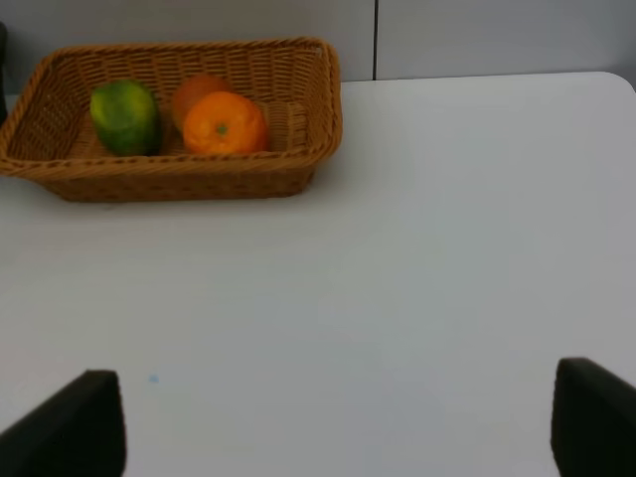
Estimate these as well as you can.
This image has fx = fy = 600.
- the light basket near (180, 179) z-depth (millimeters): 512
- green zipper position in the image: green zipper not found
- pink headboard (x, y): no pink headboard in view
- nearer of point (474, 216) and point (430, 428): point (430, 428)
